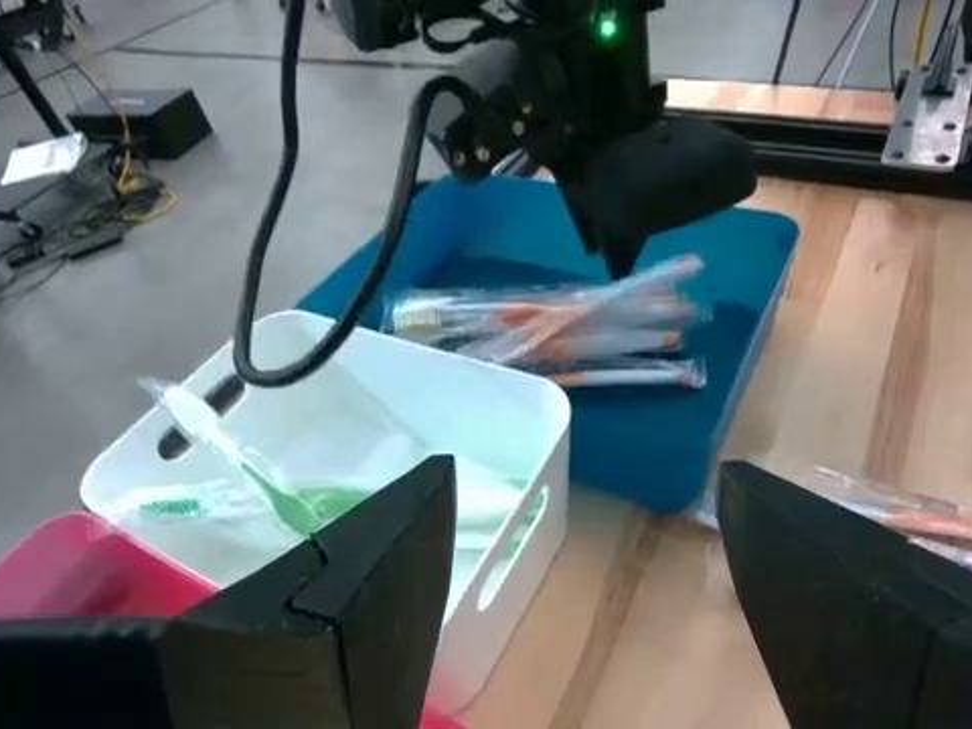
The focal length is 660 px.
<question>How far is the teal bin at [489, 239] laterally from where the fingertips are (metres)?</question>
<answer>0.04 m left.</answer>
<question>Range to the white bin at [403, 401] (metres)?</question>
<answer>0.34 m.</answer>
<question>what's the side-to-side gap from the fingers to the white bin at [403, 401]
(in metres)</question>
<answer>0.08 m left.</answer>
<question>how far forward along the approach axis is the teal bin at [489, 239] relative to the finger tips
(in metres)</question>
<answer>0.41 m.</answer>
